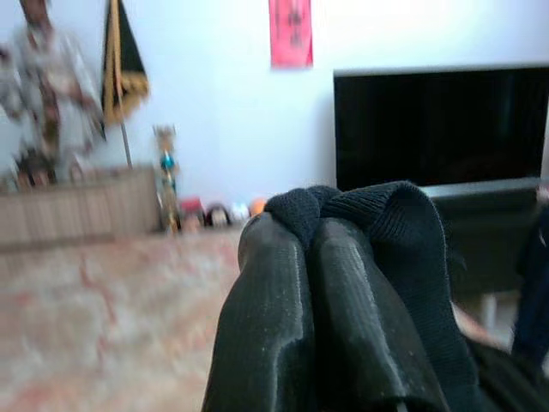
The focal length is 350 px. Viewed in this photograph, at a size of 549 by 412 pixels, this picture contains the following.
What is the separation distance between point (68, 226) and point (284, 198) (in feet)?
3.51

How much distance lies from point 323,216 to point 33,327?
1.925ft

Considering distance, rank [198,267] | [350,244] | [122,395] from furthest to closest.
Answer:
[198,267]
[122,395]
[350,244]

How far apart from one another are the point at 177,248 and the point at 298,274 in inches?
32.48

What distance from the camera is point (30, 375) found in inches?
16.03

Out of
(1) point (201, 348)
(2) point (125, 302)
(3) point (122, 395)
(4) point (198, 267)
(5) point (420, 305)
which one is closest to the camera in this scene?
(5) point (420, 305)

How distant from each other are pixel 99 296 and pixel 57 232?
49.9cm

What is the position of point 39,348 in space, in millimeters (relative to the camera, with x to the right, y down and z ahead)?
(-317, 192, 457)

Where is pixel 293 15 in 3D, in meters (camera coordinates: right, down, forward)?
(0.061, -0.755, 1.387)

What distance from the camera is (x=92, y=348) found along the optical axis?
453 mm

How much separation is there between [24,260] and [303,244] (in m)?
0.95

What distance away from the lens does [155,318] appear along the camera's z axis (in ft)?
1.71

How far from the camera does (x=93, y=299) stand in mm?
587

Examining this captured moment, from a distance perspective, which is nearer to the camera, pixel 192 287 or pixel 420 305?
pixel 420 305

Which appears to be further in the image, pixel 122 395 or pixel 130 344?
pixel 130 344

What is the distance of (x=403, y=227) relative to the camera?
0.10m

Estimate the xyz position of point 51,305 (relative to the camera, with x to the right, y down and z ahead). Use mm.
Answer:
(-379, 168, 576)

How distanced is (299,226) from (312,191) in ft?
0.07

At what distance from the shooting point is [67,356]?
439mm

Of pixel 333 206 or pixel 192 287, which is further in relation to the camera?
pixel 192 287

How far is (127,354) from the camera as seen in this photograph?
439mm

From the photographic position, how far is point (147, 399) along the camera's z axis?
365 millimetres

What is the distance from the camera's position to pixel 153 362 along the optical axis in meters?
0.42
